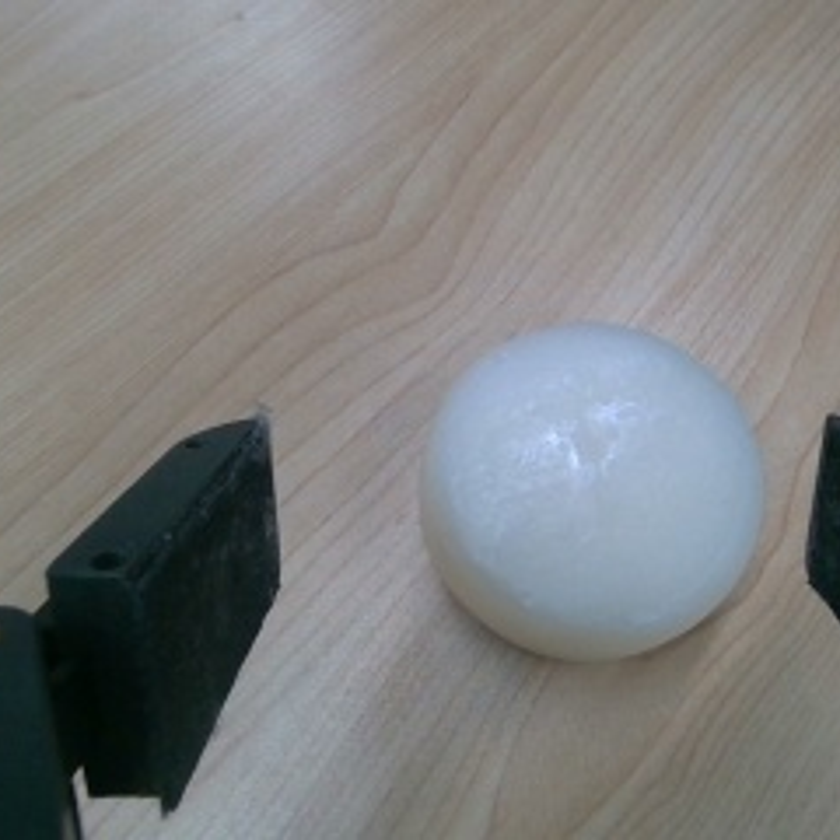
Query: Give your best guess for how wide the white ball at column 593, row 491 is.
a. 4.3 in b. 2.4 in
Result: b
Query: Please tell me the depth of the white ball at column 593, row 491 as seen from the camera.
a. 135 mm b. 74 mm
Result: a
